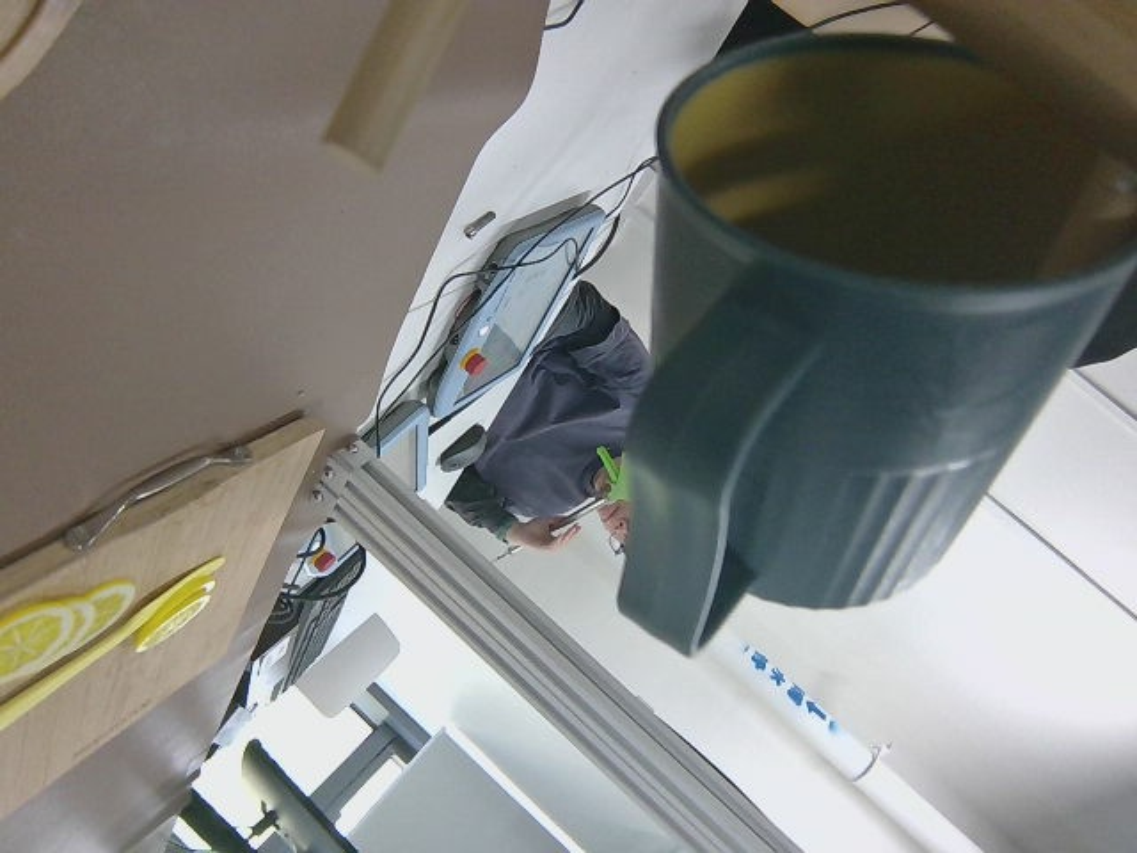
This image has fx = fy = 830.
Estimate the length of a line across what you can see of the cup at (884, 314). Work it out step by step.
Real size ≈ 11.0 cm
Opposite edges: (856, 603), (912, 39)
Apparent size = √((912 - 856)² + (603 - 39)²) = 567 px
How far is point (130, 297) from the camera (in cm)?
34.2
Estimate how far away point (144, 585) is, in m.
0.51
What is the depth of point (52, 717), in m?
0.54
